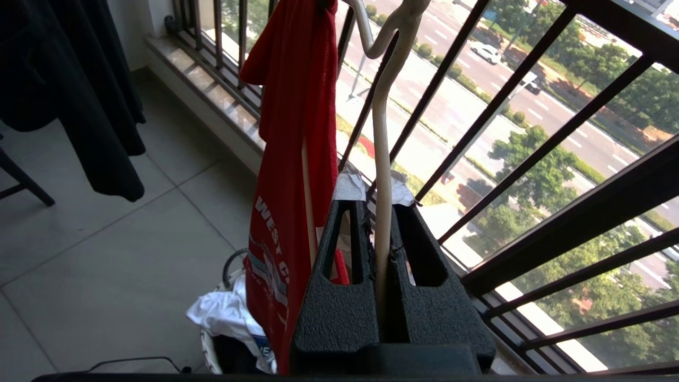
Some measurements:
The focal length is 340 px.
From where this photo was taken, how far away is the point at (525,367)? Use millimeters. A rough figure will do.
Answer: 1019
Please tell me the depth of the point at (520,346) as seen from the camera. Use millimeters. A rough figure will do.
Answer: 1030
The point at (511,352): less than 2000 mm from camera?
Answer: yes
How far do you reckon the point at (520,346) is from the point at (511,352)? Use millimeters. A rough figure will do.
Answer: 32
